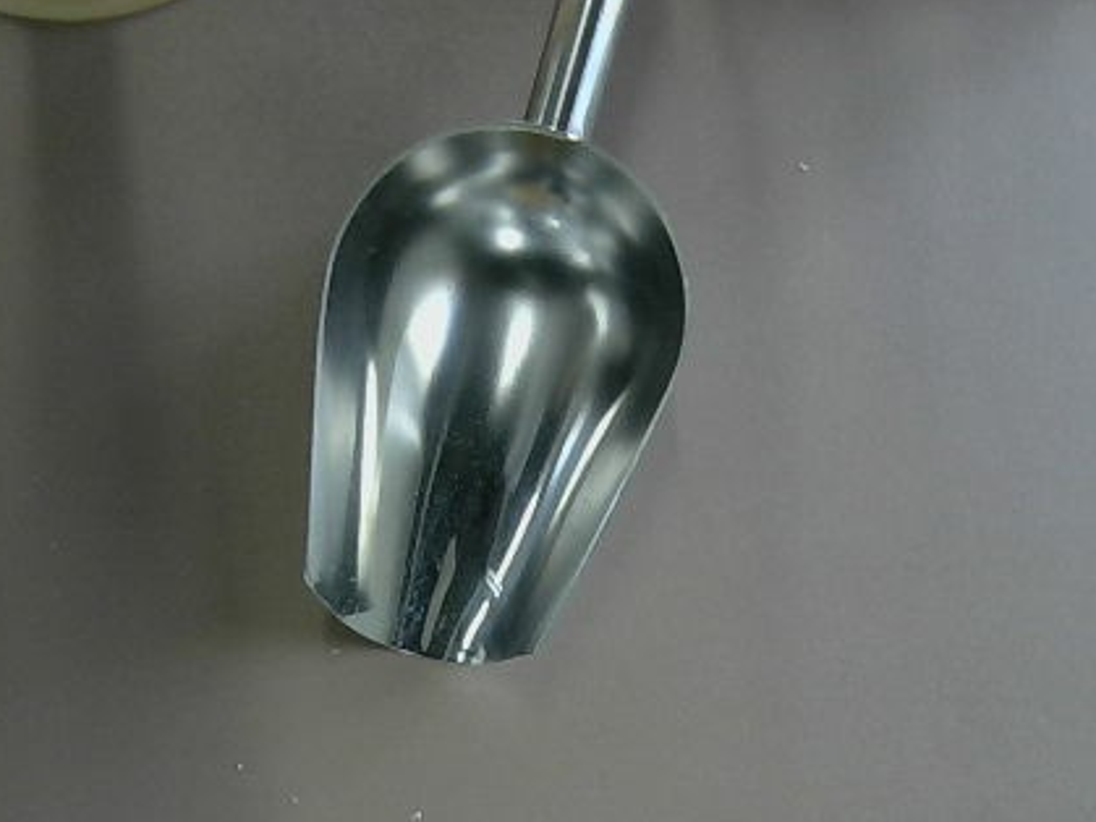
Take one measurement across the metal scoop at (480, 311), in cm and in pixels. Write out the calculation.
True span ≈ 9.6 cm
Opposite edges: (324, 302), (684, 325)
Span in the image = √((684 - 324)² + (325 - 302)²) = 361 px
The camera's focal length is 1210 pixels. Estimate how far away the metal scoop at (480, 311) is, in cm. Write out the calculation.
Depth = focal length × true span / span in the image = 1210 × 9.6 / 361 = 32.2 cm
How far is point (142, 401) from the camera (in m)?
0.35
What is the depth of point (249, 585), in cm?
35.3
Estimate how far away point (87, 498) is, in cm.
35.0
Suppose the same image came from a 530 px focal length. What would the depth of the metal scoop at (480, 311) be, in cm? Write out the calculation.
Depth = focal length × true span / span in the image = 530 × 9.6 / 361 = 14.1 cm
